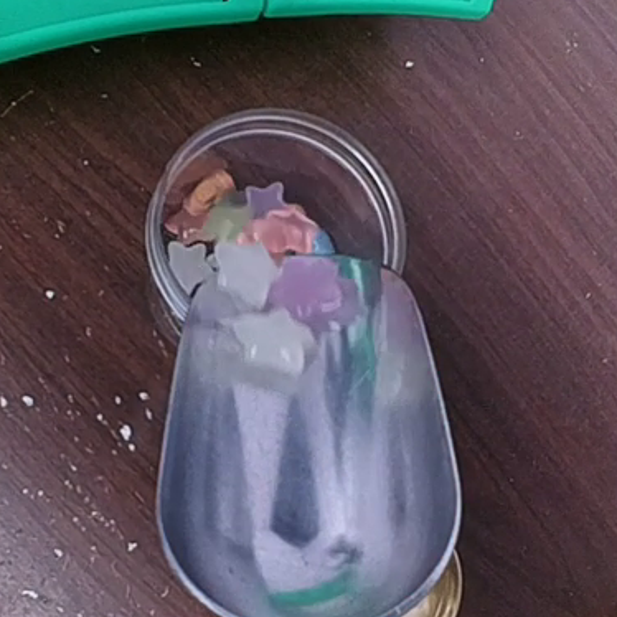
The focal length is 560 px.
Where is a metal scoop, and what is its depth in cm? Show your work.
Position in the image: (307, 512)
Opposite edges: (164, 541), (457, 485)
Apparent size = √((457 − 164)² + (541 − 485)²) = 298 px
Actual size ≈ 5.5 cm
Distance = focal length × actual size ÷ apparent size = 560 × 5.5 ÷ 298 = 10.3 cm
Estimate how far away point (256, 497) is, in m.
0.100
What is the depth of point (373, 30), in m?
0.261
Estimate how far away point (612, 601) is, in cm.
27.3
